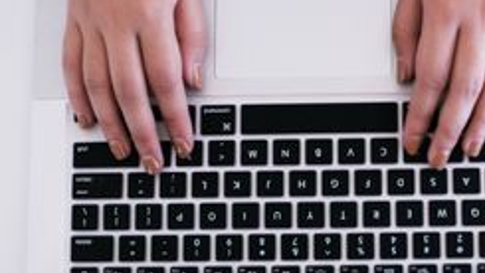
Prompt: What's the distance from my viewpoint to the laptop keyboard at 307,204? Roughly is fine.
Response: ~18 inches.

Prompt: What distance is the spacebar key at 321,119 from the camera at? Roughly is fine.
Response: ~18 inches.

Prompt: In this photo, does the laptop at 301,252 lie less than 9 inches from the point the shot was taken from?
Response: No.

